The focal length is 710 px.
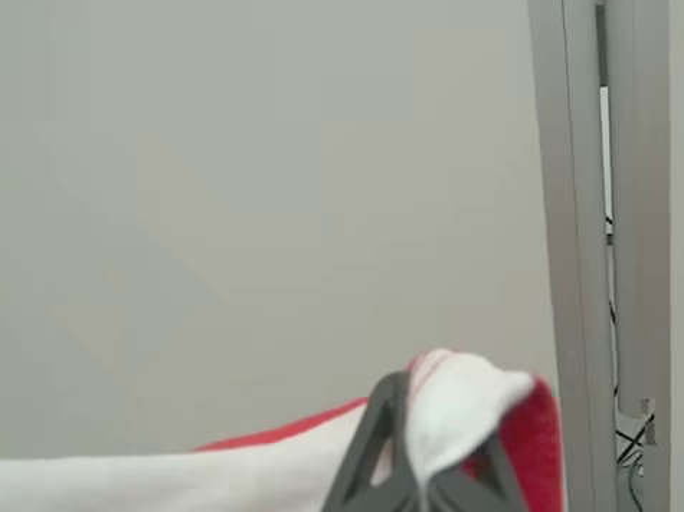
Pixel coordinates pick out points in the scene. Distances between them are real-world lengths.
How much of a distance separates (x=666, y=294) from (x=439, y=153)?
15.9cm

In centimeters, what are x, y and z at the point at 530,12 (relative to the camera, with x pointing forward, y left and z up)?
(38.3, -10.4, 13.4)

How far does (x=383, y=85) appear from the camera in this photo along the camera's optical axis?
0.421 metres

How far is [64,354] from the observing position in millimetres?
575

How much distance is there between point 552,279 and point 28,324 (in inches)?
15.97

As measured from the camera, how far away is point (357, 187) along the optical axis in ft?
1.467

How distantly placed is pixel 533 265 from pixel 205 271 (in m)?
0.227

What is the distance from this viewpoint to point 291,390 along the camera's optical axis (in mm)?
511

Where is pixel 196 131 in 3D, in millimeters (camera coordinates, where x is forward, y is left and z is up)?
(474, 94, 81)

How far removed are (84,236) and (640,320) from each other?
0.388 m

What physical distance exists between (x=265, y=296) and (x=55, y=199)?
17.2 cm

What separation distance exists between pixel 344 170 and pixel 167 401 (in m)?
0.238

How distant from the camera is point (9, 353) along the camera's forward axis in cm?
59.3

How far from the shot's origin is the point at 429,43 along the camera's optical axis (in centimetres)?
40.4

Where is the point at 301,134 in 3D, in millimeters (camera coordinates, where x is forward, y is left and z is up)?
(449, 25, 76)

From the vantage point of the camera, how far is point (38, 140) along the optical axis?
519mm

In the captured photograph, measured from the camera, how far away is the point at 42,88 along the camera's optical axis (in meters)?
0.503

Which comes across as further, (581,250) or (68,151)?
(68,151)

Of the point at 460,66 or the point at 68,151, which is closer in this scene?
the point at 460,66

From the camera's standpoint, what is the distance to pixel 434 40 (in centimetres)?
40.3
